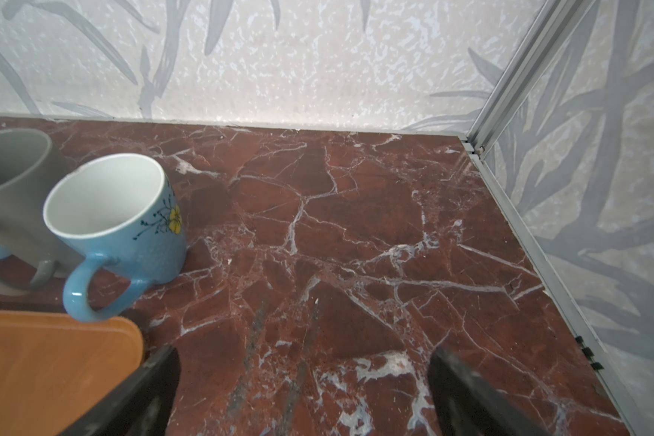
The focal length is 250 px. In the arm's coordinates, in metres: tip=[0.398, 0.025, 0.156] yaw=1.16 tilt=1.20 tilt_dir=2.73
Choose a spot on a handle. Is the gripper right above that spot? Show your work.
Handle: pixel (76, 306)
Spot straight below the gripper: (295, 408)
Error right in the picture ≈ -0.142 m
Error up in the picture ≈ 0.042 m
Picture right, in the arm's axes = (cos(yaw), sin(yaw)) = (cos(1.16), sin(1.16)) = (0.399, 0.917)
Picture up, in the arm's axes = (-sin(yaw), cos(yaw)) = (-0.917, 0.399)
Move = error right × picture right + error up × picture up = -0.142 × (0.399, 0.917) + 0.042 × (-0.917, 0.399) = (-0.095, -0.113) m
New position = tip + move = (0.398, 0.025) + (-0.095, -0.113) = (0.303, -0.088) m
Length of the move = √((-0.095)² + (-0.113)²) = 0.148 m
Lined up (within 0.02 m)? 0.148 ≥ 0.02, so no
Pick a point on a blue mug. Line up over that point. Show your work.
Blue mug: pixel (111, 209)
Spot straight below the gripper: (295, 408)
Error right in the picture ≈ -0.172 m
Error up in the picture ≈ 0.136 m
Picture right, in the arm's axes = (cos(yaw), sin(yaw)) = (cos(1.16), sin(1.16)) = (0.399, 0.917)
Picture up, in the arm's axes = (-sin(yaw), cos(yaw)) = (-0.917, 0.399)
Move = error right × picture right + error up × picture up = -0.172 × (0.399, 0.917) + 0.136 × (-0.917, 0.399) = (-0.193, -0.103) m
New position = tip + move = (0.398, 0.025) + (-0.193, -0.103) = (0.205, -0.078) m
Length of the move = √((-0.193)² + (-0.103)²) = 0.219 m
Already lined up (within 0.02 m)? 0.219 ≥ 0.02, so no
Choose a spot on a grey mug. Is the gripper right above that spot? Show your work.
Grey mug: pixel (9, 165)
Spot straight below the gripper: (295, 408)
Error right in the picture ≈ -0.259 m
Error up in the picture ≈ 0.159 m
Picture right, in the arm's axes = (cos(yaw), sin(yaw)) = (cos(1.16), sin(1.16)) = (0.399, 0.917)
Picture up, in the arm's axes = (-sin(yaw), cos(yaw)) = (-0.917, 0.399)
Move = error right × picture right + error up × picture up = -0.259 × (0.399, 0.917) + 0.159 × (-0.917, 0.399) = (-0.249, -0.174) m
New position = tip + move = (0.398, 0.025) + (-0.249, -0.174) = (0.149, -0.149) m
Length of the move = √((-0.249)² + (-0.174)²) = 0.304 m
Lined up (within 0.02 m)? 0.304 ≥ 0.02, so no
